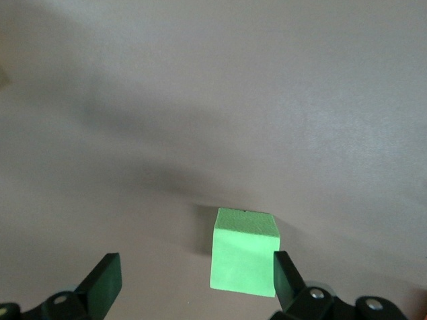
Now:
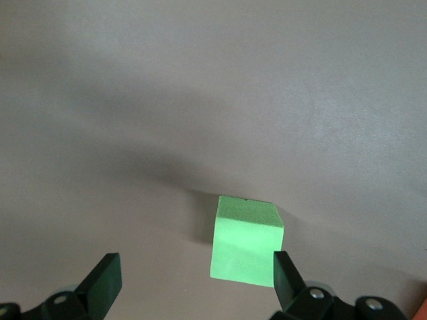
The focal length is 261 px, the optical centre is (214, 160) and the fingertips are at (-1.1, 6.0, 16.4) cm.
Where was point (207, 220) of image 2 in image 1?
[206, 232]
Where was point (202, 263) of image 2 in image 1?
[202, 275]
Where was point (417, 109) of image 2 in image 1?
[406, 119]
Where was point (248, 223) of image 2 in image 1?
[245, 234]
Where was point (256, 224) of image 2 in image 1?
[253, 234]
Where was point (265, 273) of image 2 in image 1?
[264, 282]
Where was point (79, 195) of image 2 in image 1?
[84, 209]
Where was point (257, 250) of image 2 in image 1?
[256, 259]
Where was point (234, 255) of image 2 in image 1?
[233, 264]
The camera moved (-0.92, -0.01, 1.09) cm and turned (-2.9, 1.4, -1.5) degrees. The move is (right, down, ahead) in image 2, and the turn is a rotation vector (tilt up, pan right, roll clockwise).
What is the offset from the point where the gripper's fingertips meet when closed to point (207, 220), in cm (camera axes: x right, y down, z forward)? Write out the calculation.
In image 1: (206, 232)
Lens distortion: small
Without the rotation = (206, 232) rotated by (2.9, -1.4, 1.5) degrees = (198, 218)
Disparity in x = 198 - 207 = -9 px, too small to triangulate
Depth ≈ 28.8 cm
Right of the camera = (x - centre x) · depth / focal length = (207 - 214) · 28.8 / 261 = -0.8 cm
Down from the camera = (y - centre y) · depth / focal length = (220 - 160) · 28.8 / 261 = 6.6 cm
Offset = (right, down, depth) - fingertips = (-0.8, 6.6, 28.8) - (-1.1, 6.0, 16.4) = (0.3, 0.6, 12.4) cm
Would closing now pinch that exact spot? no
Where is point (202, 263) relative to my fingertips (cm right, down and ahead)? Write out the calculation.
In image 1: (202, 275)
Lens distortion: small
Without the rotation = (202, 275) rotated by (2.9, -1.4, 1.5) degrees = (193, 259)
Disparity in x = 193 - 202 = -9 px, too small to triangulate
Depth ≈ 29.9 cm
Right of the camera = (x - centre x) · depth / focal length = (202 - 214) · 29.9 / 261 = -1.4 cm
Down from the camera = (y - centre y) · depth / focal length = (263 - 160) · 29.9 / 261 = 11.8 cm
Offset = (right, down, depth) - fingertips = (-1.4, 11.8, 29.9) - (-1.1, 6.0, 16.4) = (-0.3, 5.8, 13.5) cm
Would closing now pinch that exact spot? no
